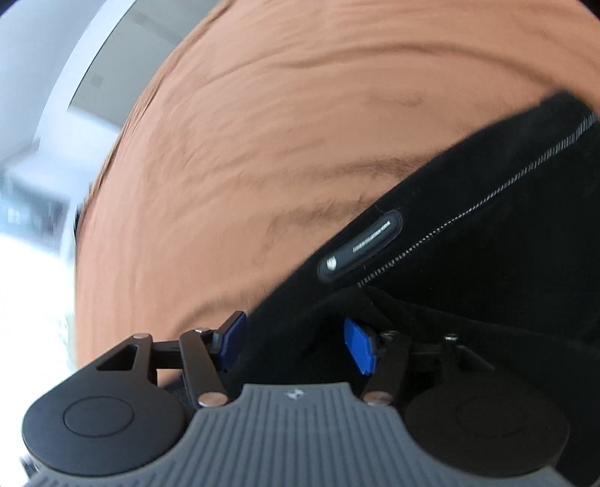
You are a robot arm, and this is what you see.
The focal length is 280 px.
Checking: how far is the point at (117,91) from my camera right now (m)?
About 2.093 meters.
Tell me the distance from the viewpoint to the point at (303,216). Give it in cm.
About 24.5 centimeters.
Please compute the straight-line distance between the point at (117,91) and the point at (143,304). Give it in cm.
About 293.0 centimeters.
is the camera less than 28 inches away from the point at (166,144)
Yep.
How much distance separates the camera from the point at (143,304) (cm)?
About 41.3 centimeters.
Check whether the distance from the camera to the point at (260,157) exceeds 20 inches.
Nope.
